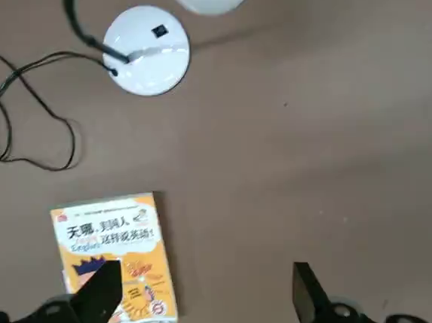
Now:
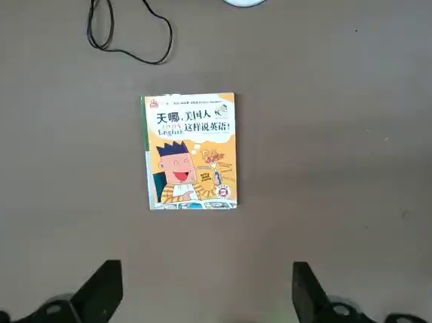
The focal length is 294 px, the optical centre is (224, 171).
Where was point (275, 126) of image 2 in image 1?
[210, 223]
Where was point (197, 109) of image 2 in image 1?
[112, 217]
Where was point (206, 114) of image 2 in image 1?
[124, 222]
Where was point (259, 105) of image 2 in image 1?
[187, 201]
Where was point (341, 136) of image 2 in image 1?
[290, 225]
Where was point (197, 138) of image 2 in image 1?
[118, 250]
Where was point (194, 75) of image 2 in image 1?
[108, 177]
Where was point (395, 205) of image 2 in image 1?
[372, 298]
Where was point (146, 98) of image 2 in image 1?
[53, 211]
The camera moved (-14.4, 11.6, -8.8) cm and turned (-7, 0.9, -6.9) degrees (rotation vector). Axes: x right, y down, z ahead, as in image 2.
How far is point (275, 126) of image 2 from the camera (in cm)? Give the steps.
In image 1: (210, 223)
Lens distortion: small
Corrected for the turn = (210, 223) rotated by (7, -0.9, 6.9) degrees = (202, 184)
Parallax in x = 202 - 275 = -73 px
Pixels from centre = 202 - 224 = -22 px
Depth = (focal length * move right - pixels from centre * move ahead) / parallax = (294 * (-14.4) - (-22) * (-8.8)) / (-73) = (-4233.6 - 193.6) / (-73) = -4427.2 / (-73) = 60.6 cm
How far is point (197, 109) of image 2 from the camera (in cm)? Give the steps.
In image 1: (112, 217)
Lens distortion: small
Corrected for the turn = (112, 217) rotated by (7, -0.9, 6.9) degrees = (105, 167)
Parallax in x = 105 - 197 = -92 px
Pixels from centre = 105 - 224 = -119 px
Depth = (focal length * move right - pixels from centre * move ahead) / parallax = (294 * (-14.4) - (-119) * (-8.8)) / (-92) = (-4233.6 - 1047.2) / (-92) = -5280.8 / (-92) = 57.4 cm
